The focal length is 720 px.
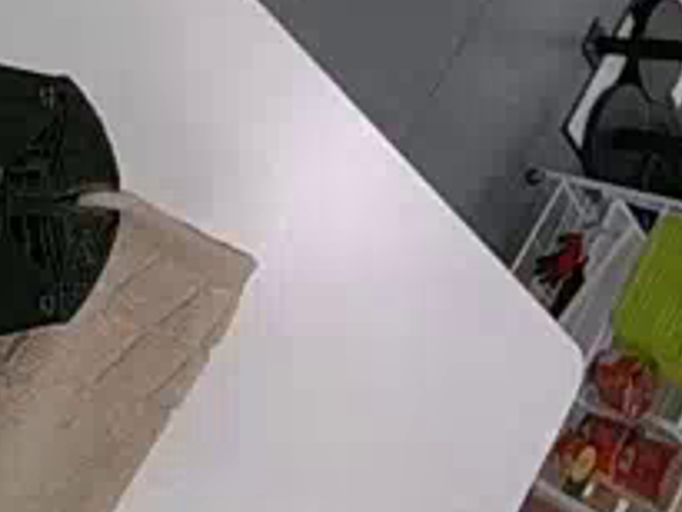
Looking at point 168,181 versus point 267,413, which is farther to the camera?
point 267,413

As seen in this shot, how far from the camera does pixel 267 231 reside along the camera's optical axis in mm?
344

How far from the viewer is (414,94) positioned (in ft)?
5.008

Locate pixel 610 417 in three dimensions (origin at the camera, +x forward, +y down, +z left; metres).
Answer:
(1.570, 0.348, -0.584)

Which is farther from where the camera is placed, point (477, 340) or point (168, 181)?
point (477, 340)

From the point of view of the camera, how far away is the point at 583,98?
1.938m

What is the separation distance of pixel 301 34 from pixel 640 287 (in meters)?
0.892

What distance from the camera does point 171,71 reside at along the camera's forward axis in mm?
289

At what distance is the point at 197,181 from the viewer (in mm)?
312

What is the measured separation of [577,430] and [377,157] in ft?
4.516

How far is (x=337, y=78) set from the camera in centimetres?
138.8

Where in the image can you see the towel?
(38, 420)

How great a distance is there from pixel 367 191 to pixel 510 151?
4.896 ft

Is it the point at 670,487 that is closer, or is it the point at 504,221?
the point at 670,487

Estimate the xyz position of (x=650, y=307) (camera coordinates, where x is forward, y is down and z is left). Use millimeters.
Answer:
(1507, 108, -651)

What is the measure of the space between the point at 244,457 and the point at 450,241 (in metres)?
0.171

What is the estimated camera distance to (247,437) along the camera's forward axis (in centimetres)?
37.4

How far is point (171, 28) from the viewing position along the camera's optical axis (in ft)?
0.930
